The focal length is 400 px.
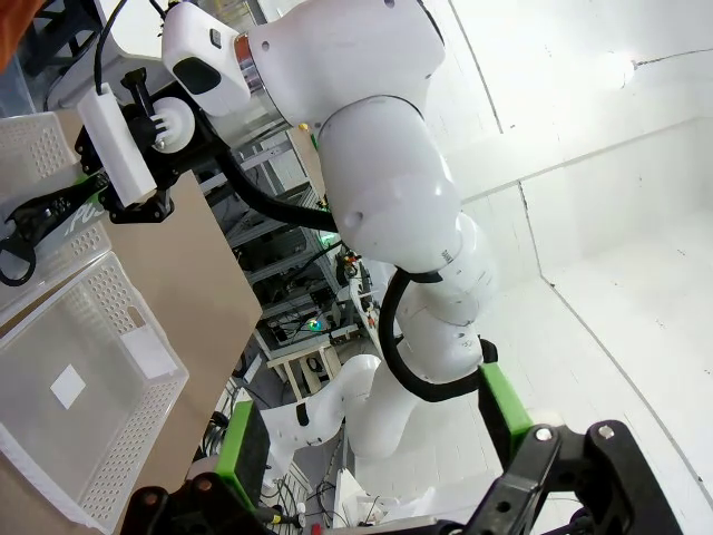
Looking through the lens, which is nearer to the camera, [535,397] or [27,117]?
[27,117]

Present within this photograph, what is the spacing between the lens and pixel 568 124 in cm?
351.3

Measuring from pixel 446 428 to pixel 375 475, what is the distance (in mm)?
681

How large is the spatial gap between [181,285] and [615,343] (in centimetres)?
334.8

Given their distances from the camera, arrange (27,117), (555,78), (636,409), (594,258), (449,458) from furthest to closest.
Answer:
(594,258) > (555,78) > (449,458) > (636,409) > (27,117)

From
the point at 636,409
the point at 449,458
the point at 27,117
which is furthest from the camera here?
the point at 449,458

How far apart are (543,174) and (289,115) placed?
408.8cm

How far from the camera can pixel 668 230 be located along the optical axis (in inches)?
143.92

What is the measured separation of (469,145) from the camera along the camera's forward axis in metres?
3.727

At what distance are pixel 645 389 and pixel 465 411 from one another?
1.476 meters

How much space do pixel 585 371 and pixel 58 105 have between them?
11.841ft

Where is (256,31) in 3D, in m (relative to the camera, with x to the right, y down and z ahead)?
(-0.071, -0.170, 0.243)

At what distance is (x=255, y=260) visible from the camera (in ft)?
8.790

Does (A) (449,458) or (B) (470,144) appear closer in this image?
(A) (449,458)

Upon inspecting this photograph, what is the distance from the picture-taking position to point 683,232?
347.1 cm

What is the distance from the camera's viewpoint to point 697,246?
316.3 cm

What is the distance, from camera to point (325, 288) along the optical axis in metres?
2.724

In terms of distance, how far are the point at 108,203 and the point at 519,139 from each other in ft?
13.133

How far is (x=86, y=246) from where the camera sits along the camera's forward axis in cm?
46.2

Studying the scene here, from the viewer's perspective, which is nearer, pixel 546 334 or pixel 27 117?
pixel 27 117

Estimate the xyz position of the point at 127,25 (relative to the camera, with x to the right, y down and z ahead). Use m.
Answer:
(-0.560, -0.603, 0.733)

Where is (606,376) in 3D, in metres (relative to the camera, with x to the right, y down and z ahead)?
(1.923, 0.793, 2.668)

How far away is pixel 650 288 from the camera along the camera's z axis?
314.8 centimetres
